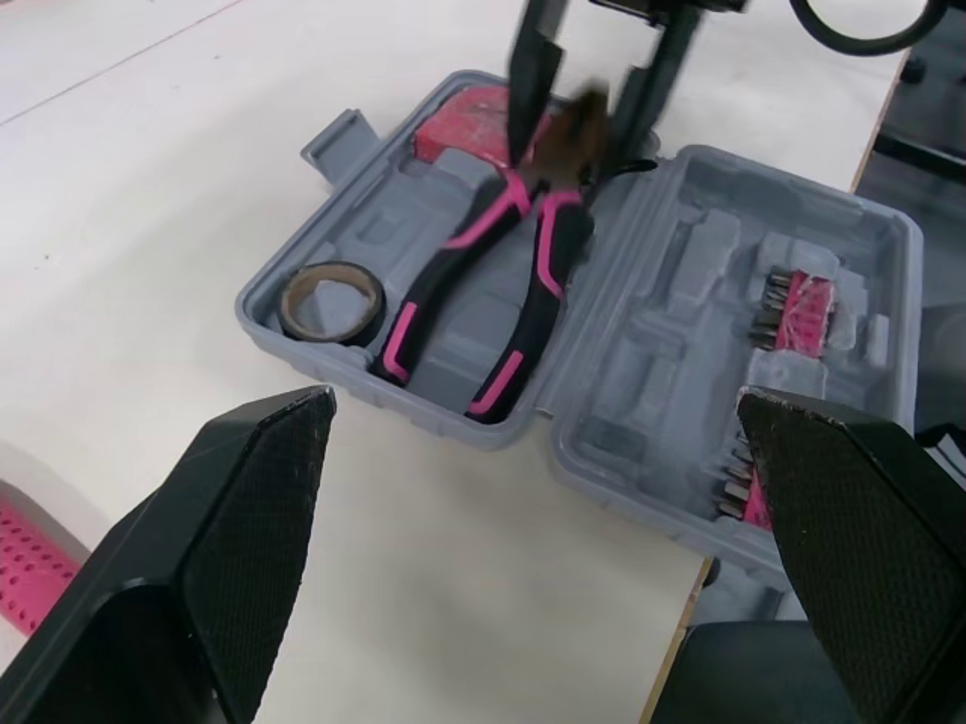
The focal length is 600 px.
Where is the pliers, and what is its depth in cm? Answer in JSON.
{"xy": [571, 147], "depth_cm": 23.9}
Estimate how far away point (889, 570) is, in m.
0.065
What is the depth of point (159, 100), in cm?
32.8
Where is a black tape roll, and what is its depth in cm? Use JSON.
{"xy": [340, 272], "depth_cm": 24.5}
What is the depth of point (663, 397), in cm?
22.9
